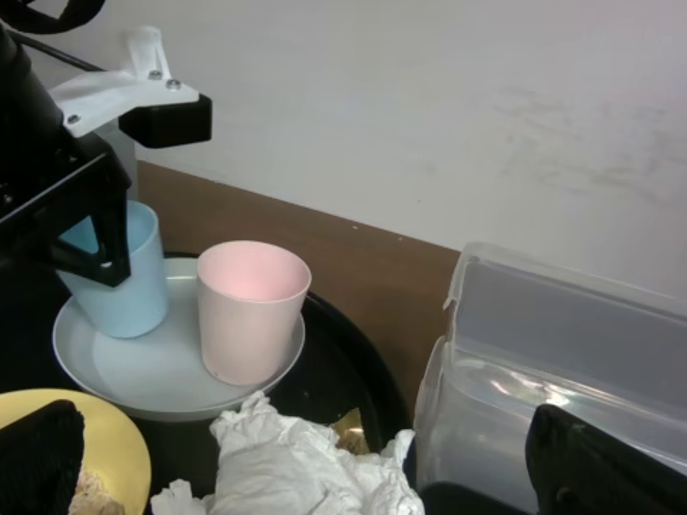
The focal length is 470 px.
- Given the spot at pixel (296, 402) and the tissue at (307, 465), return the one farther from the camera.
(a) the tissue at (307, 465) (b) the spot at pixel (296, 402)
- b
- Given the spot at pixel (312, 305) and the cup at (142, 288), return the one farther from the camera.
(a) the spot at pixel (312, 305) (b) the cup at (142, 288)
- a
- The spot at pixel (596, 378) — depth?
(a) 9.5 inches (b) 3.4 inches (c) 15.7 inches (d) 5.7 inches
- c
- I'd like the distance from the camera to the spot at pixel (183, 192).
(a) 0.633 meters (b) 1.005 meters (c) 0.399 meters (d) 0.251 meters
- a
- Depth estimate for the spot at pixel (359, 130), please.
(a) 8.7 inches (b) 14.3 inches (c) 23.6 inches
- c
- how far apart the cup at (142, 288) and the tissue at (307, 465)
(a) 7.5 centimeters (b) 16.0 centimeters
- b
